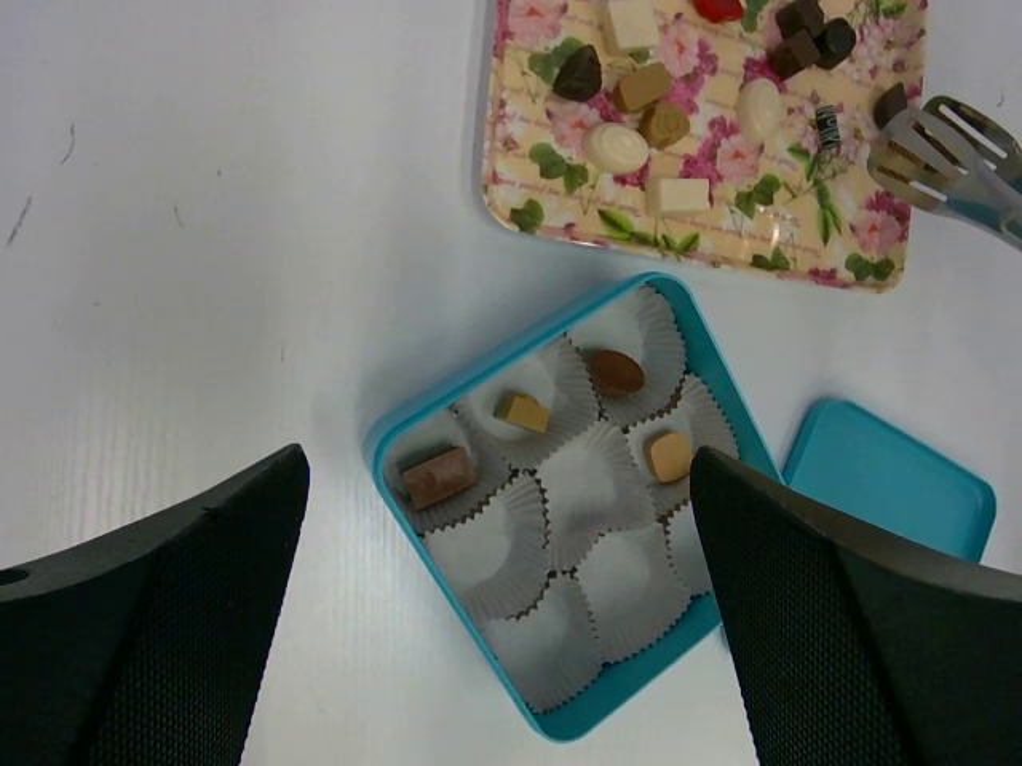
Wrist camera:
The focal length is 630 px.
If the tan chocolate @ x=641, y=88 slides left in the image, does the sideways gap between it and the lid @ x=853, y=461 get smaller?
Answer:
No
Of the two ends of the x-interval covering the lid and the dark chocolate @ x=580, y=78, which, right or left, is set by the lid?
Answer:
Right
